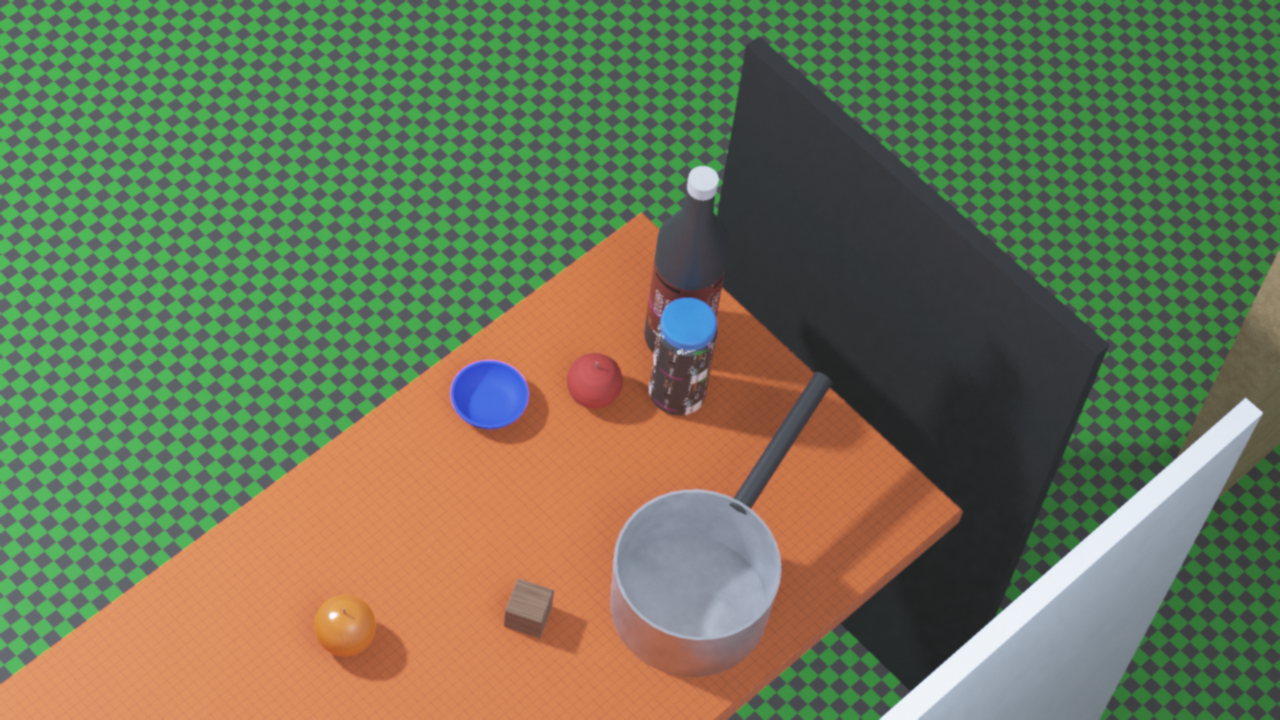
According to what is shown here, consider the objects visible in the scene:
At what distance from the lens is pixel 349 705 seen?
2777mm

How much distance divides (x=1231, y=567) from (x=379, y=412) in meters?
1.42

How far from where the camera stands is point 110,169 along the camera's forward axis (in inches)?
158.57

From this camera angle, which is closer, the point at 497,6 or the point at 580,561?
the point at 580,561

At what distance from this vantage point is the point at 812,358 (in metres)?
3.34

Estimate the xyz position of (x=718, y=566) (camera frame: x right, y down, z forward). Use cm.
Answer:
(8.2, 21.6, 288.4)

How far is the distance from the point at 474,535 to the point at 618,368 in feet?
0.79

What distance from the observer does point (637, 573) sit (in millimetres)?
2873

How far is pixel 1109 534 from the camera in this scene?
2.36 m

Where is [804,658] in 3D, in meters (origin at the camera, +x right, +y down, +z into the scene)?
(0.221, 0.402, 3.702)

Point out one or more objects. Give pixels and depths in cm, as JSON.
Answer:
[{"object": "bowl", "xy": [489, 394], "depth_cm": 297.1}, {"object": "pot", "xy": [703, 566], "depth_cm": 288.2}]

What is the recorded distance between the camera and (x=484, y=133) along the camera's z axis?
4.11 meters

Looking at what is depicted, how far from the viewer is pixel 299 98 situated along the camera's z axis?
411.8 cm

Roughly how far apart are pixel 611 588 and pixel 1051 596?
63.5 centimetres

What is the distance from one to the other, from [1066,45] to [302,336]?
50.56 inches

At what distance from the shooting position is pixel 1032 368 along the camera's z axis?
9.733 feet

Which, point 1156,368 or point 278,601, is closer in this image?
point 278,601

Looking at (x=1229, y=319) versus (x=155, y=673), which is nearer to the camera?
(x=155, y=673)
